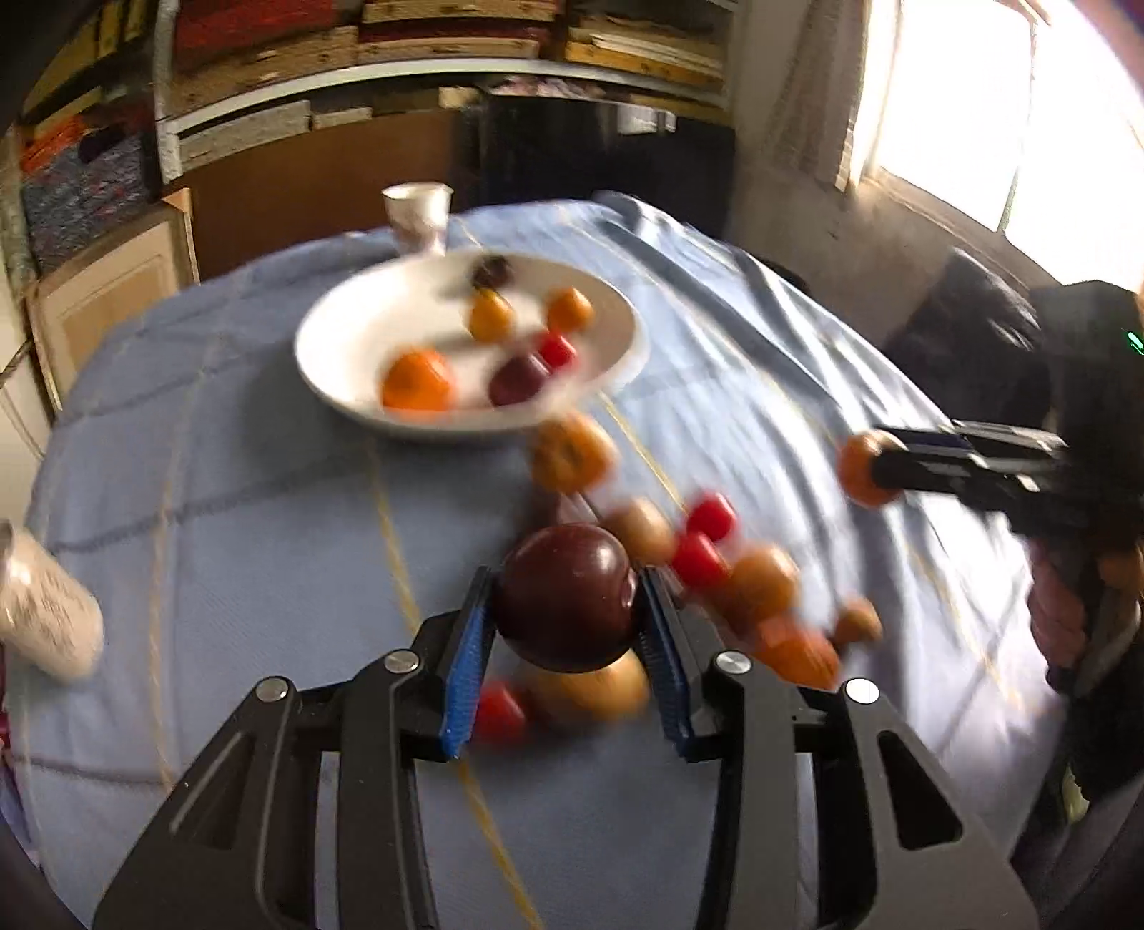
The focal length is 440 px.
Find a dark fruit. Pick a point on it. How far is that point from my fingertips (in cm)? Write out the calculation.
Where the fingertips would meet: at (565, 586), depth ≈ 13.1 cm
Dark fruit: at (565, 586), depth ≈ 10.6 cm
Forward = object depth - fingertip depth = 10.6 - 13.1 = -2.5 cm
Right of the fingertips ≈ 0.0 cm
Down from the fingertips ≈ -0.7 cm
Straight-line distance = √(forward² + right² + down²) = √((-2.5)² + 0.0² + (-0.7)²) = 2.6 cm
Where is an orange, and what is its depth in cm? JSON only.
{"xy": [419, 382], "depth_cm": 23.2}
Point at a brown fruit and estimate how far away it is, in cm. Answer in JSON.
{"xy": [637, 524], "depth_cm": 18.9}
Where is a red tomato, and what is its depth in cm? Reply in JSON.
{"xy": [713, 518], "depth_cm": 21.5}
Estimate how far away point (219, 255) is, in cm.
82.5
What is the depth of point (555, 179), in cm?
111.7
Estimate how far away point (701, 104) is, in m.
1.167
